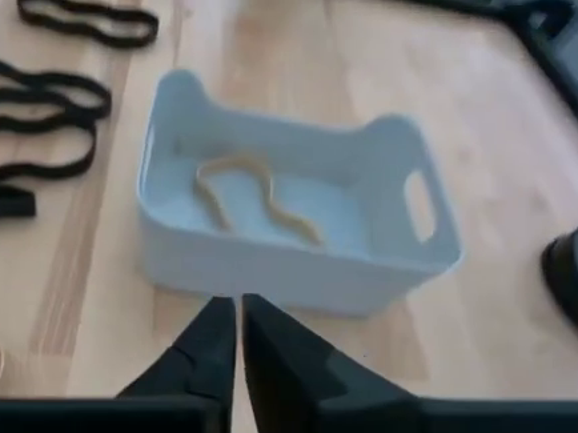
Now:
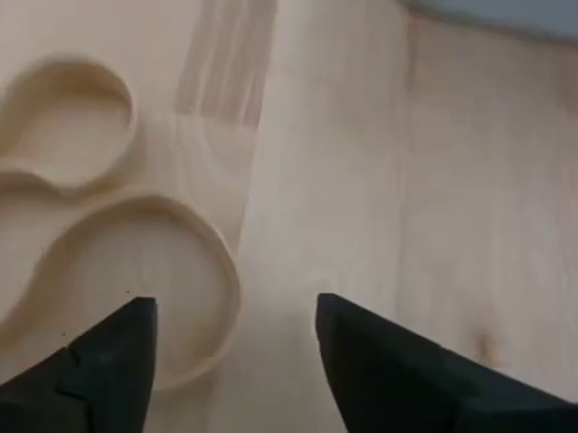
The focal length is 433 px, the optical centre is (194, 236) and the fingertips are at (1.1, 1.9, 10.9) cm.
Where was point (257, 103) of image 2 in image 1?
[73, 343]
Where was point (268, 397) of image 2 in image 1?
out of view
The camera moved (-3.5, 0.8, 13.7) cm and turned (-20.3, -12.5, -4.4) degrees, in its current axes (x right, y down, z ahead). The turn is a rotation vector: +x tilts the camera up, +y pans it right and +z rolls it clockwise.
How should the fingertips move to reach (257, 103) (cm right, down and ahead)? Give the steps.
In image 1: (73, 343)
Lens distortion: small
Corrected for the turn = (73, 343) rotated by (20.3, 12.5, 4.4) degrees = (171, 180)
Shift in x = 171 − 257 = -86 px
Pixels from centre = 171 − 194 = -23 px
Depth = (focal length × move right − pixels from centre × move ahead) / shift = (433 × (-3.5) − (-23) × 13.7) / (-86) = (-1515.5 − (-315.1)) / (-86) = -1200.4 / (-86) = 14.0 cm
Right of the camera = (x − centre x) × depth / focal length = (257 − 194) × 14.0 / 433 = 2.0 cm
Down from the camera = (y − centre y) × depth / focal length = (103 − 236) × 14.0 / 433 = -4.3 cm
From the fingertips = (right, down, depth) − fingertips = (2.0, -4.3, 14.0) − (1.1, 1.9, 10.9) = (0.9, -6.2, 3.1) cm
Between the fingers? no
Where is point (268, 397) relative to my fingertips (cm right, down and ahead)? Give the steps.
In image 1: out of view, so can't triangulate
Depth ≈ 11.6 cm
Right of the camera = (x − centre x) × depth / focal length = (268 − 194) × 11.6 / 433 = 2.0 cm
Down from the camera = (y − centre y) × depth / focal length = (397 − 236) × 11.6 / 433 = 4.3 cm
From the fingertips = (right, down, depth) − fingertips = (2.0, 4.3, 11.6) − (1.1, 1.9, 10.9) = (0.9, 2.4, 0.7) cm
Between the fingers? no
